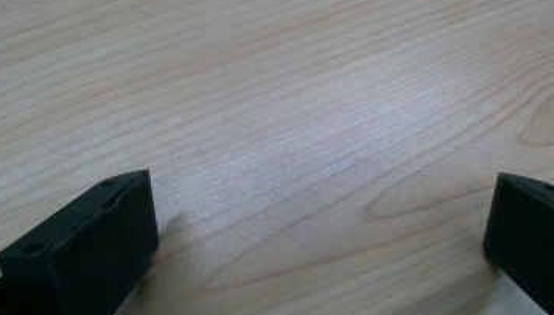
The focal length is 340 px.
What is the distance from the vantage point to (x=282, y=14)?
0.465ft

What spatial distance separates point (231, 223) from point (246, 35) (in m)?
0.077

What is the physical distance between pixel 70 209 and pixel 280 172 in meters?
0.060

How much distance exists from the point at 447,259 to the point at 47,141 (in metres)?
0.134

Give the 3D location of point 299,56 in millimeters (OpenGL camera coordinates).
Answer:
(9, 39, -131)

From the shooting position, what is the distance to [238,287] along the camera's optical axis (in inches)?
3.70

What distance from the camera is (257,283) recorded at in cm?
9.4

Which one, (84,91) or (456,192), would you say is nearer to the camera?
(456,192)

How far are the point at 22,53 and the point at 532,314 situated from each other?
194 millimetres

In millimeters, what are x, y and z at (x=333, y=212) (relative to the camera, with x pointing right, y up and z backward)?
(17, -17, -103)

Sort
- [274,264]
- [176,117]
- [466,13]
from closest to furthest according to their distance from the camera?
[274,264] → [176,117] → [466,13]

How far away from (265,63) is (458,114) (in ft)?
0.238

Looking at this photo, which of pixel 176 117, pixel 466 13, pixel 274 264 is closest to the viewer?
pixel 274 264

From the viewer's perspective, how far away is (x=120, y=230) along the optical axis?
0.072m

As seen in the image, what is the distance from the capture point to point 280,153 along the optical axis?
112 millimetres

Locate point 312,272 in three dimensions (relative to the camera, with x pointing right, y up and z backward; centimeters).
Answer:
(1.0, -3.3, -9.5)

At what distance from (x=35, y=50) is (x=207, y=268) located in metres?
0.113

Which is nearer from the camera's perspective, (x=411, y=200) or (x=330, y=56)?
(x=411, y=200)

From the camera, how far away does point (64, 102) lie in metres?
0.124

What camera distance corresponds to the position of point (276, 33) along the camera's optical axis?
0.137m

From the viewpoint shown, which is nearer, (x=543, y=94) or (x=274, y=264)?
(x=274, y=264)

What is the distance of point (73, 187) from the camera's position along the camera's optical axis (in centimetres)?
10.9

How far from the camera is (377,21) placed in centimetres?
13.9
